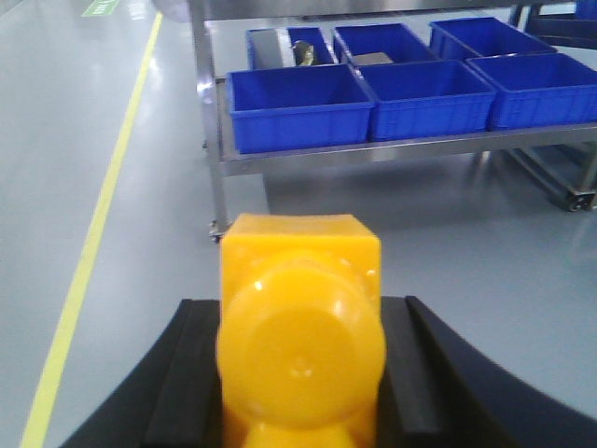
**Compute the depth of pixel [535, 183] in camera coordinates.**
About 81.9 in

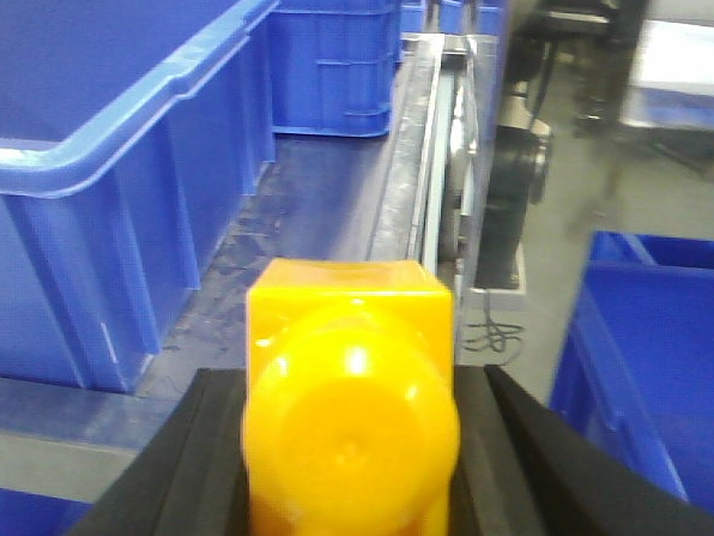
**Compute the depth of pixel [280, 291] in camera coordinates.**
About 3.7 in

